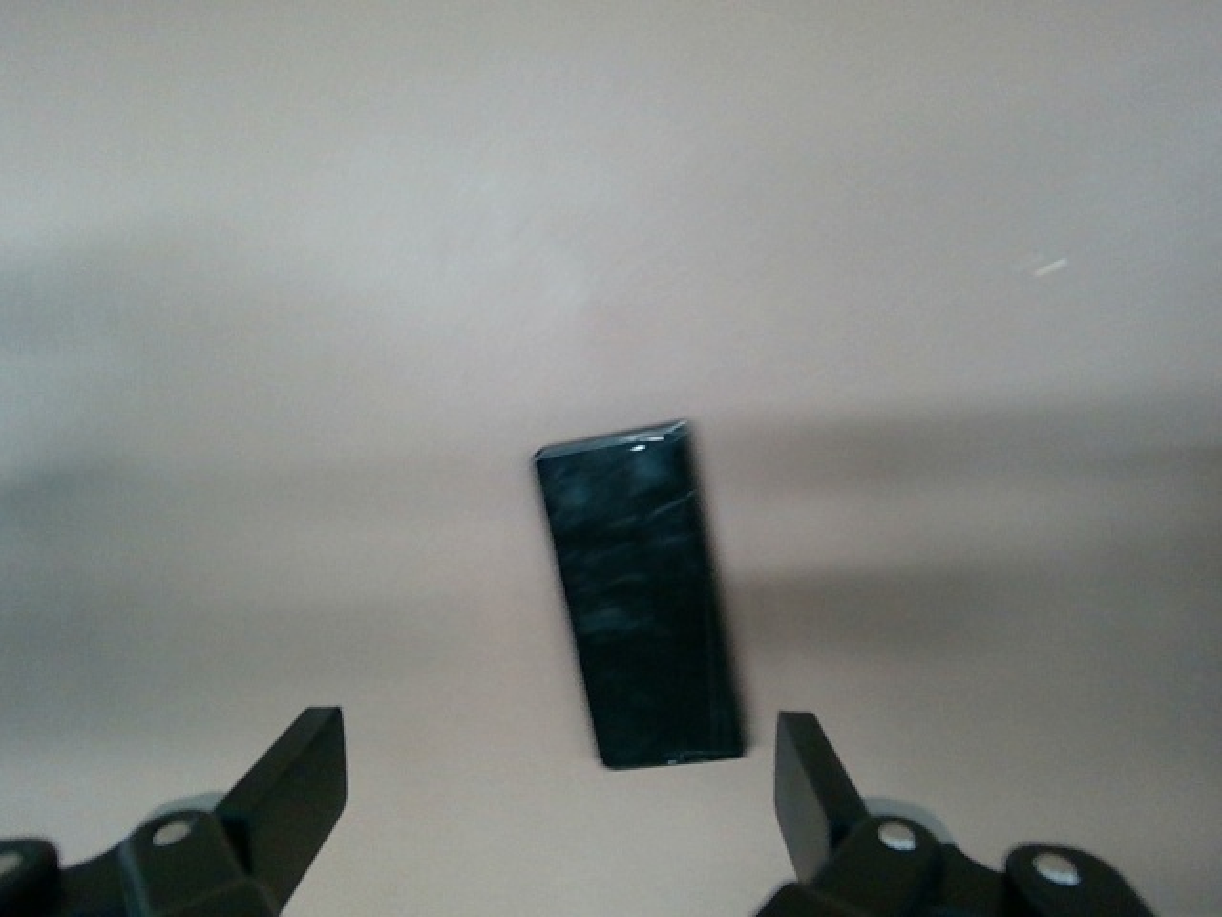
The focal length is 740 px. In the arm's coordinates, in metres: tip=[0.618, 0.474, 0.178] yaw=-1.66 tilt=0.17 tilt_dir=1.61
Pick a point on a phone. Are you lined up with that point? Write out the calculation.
Phone: at (621, 495)
Going straight down, the gripper lands at: (651, 539)
Gap right in the picture ≈ -0.014 m
Gap up in the picture ≈ 0.020 m
Picture right, in the arm's axes = (cos(yaw), sin(yaw)) = (cos(-1.66), sin(-1.66)) = (-0.089, -0.996)
Picture up, in the arm's axes = (-sin(yaw), cos(yaw)) = (0.996, -0.089)
Move = gap right · picture right + gap up · picture up = -0.014 · (-0.089, -0.996) + 0.020 · (0.996, -0.089) = (0.021, 0.012) m
Goal = tip + move = (0.618, 0.474) + (0.021, 0.012) = (0.639, 0.486) m
Length of the move = √(0.021² + 0.012²) = 0.024 m
Lined up (within 0.02 m)? 0.024 ≥ 0.02, so no
